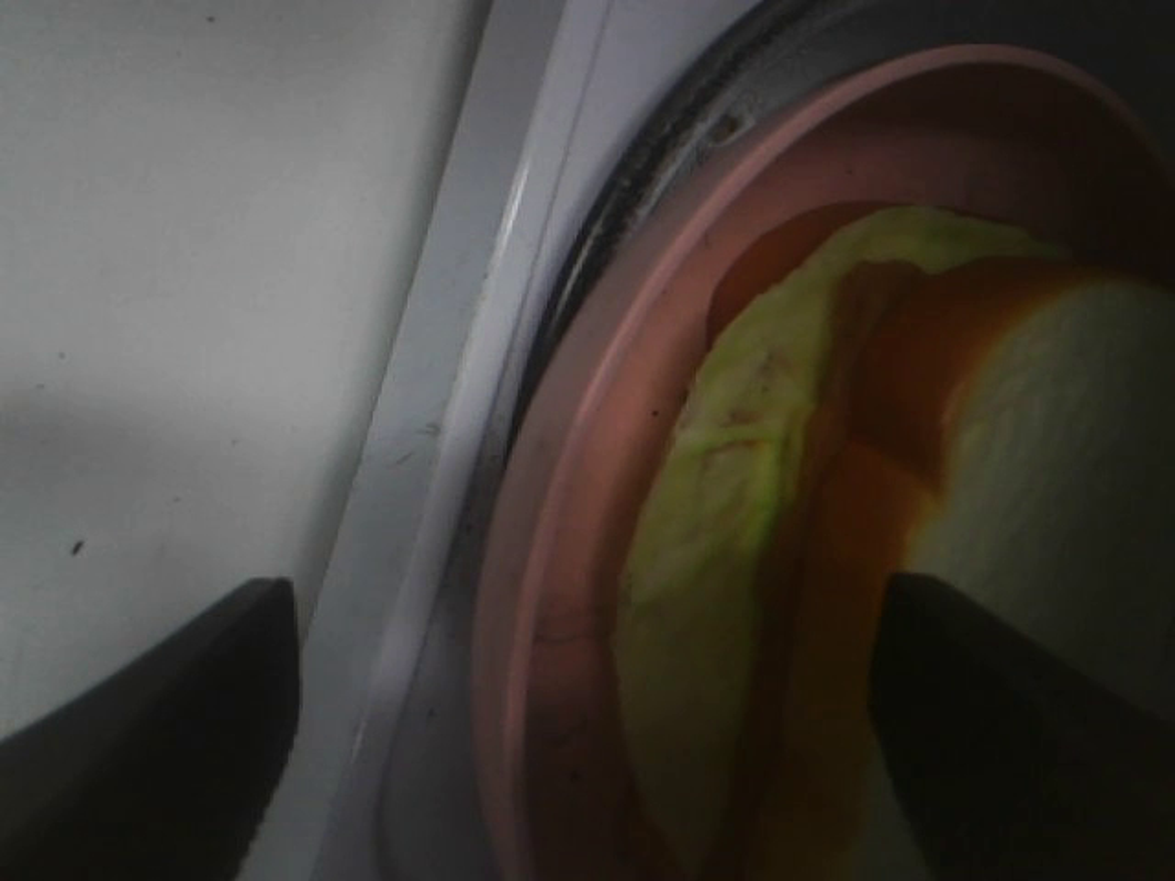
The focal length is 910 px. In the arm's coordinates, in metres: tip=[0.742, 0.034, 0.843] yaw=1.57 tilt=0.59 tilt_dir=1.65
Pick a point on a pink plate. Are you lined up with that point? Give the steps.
Pink plate: pixel (1001, 133)
Spot straight below the gripper: (498, 569)
Offset right in the picture ≈ 0.126 m
Offset up in the picture ≈ 0.062 m
Picture right, in the arm's axes = (cos(yaw), sin(yaw)) = (cos(1.57), sin(1.57)) = (0.001, 1.000)
Picture up, in the arm's axes = (-sin(yaw), cos(yaw)) = (-1.000, 0.001)
Move = offset right × picture right + offset up × picture up = 0.126 × (0.001, 1.000) + 0.062 × (-1.000, 0.001) = (-0.062, 0.126) m
Goal = tip + move = (0.742, 0.034) + (-0.062, 0.126) = (0.680, 0.160) m
Distance to move = √((-0.062)² + 0.126²) = 0.140 m
Lined up (within 0.02 m)? 0.140 ≥ 0.02, so no
